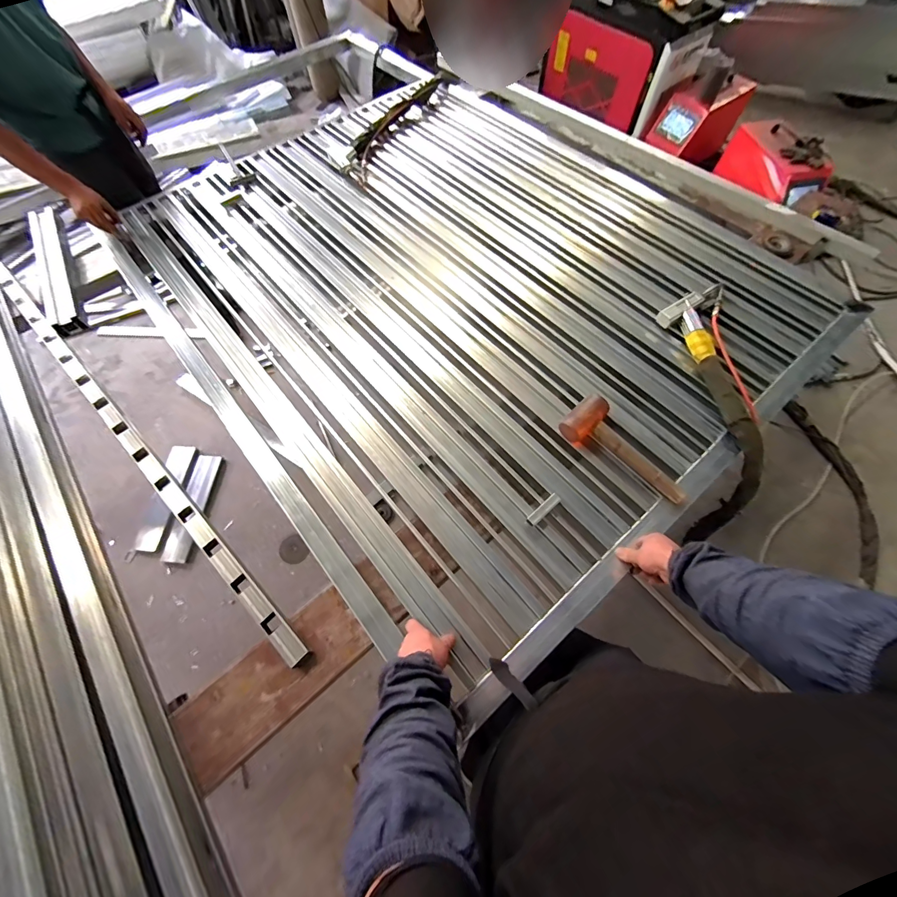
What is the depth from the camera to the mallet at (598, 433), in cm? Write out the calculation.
Opposite edges: (582, 400), (681, 505)
Actual size parallel to the image plane ~ 31.6 cm
Size in pixels = sqrt((681 - 582)**2 + (505 - 400)**2) = 144 px
Focal length ~ 380 px
Distance from the camera = focal length * actual size / size in pixels = 380 * 31.6 / 144 = 83.4 cm
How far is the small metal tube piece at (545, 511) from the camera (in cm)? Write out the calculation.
Opposite edges: (558, 495), (529, 524)
Actual size parallel to the image plane ~ 8.3 cm
Size in pixels = sqrt((558 - 529)**2 + (524 - 495)**2) = 41 px
Distance from the camera = focal length * actual size / size in pixels = 380 * 8.3 / 41 = 76.9 cm
